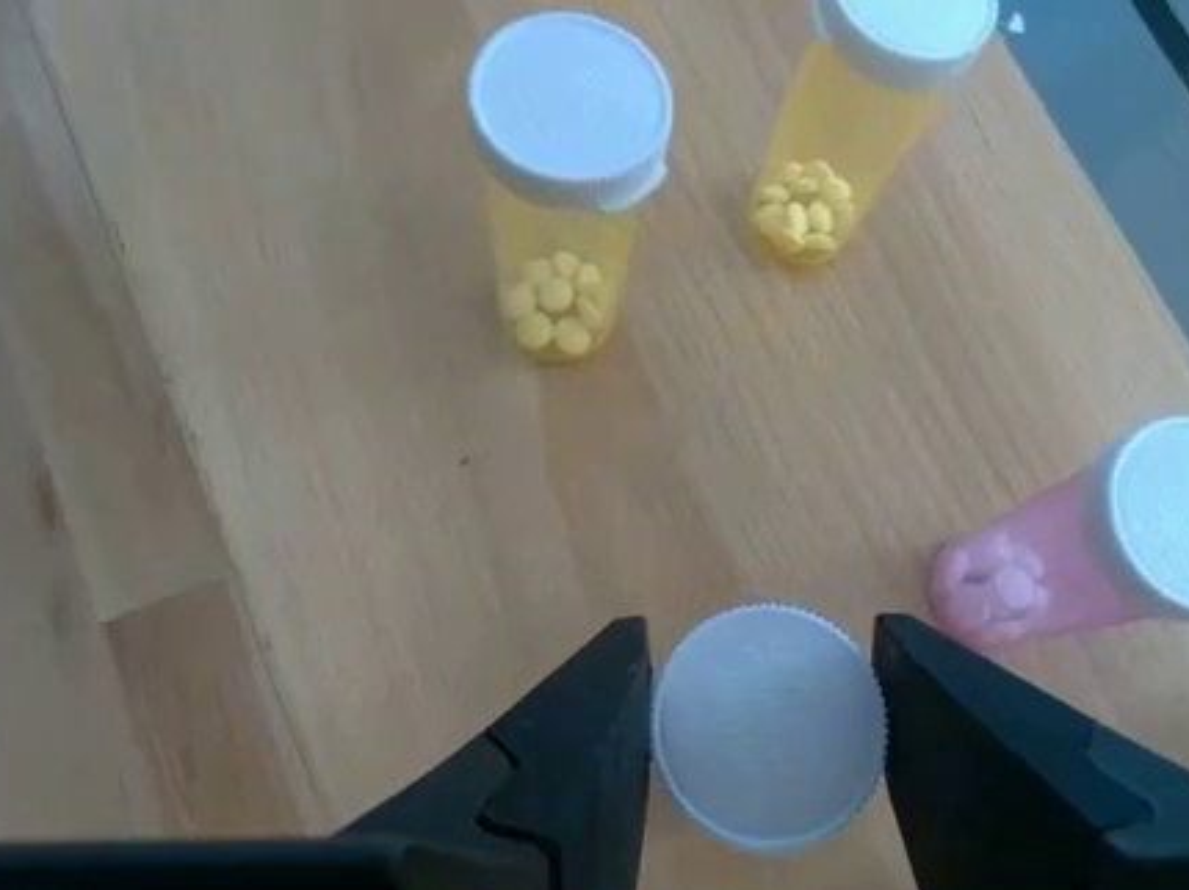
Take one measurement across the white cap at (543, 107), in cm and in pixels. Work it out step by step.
Actual span ≈ 2.5 cm
Edge pixels: (472, 102), (671, 118)
Span in pixels = √((671 − 472)² + (118 − 102)²) = 200 px
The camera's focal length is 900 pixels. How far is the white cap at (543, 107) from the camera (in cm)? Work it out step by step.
Depth = focal length × actual span ÷ span in pixels = 900 × 2.5 ÷ 200 = 11.2 cm
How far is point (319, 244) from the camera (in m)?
0.168
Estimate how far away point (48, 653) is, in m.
0.272
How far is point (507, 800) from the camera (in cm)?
6.3
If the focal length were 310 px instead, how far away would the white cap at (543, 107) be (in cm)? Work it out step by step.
Depth = focal length × actual span ÷ span in pixels = 310 × 2.5 ÷ 200 = 3.9 cm
